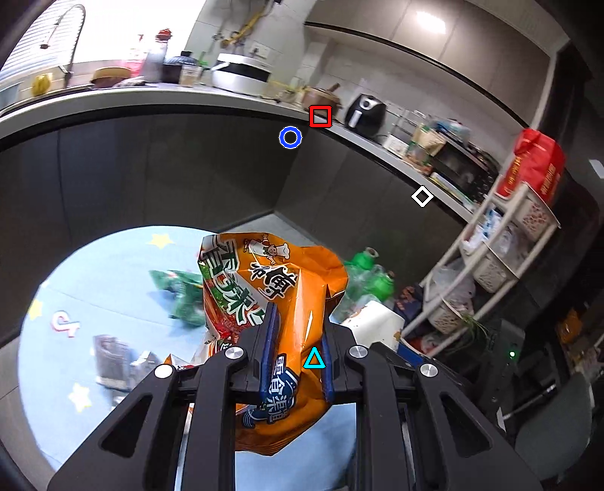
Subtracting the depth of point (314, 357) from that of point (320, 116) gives 128.1 centimeters.
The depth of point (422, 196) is 113.6 centimeters.
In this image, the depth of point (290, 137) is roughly 127.2 centimeters.
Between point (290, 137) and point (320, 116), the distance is 31.7 centimeters.
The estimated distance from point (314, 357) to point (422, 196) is 130.9 centimeters.
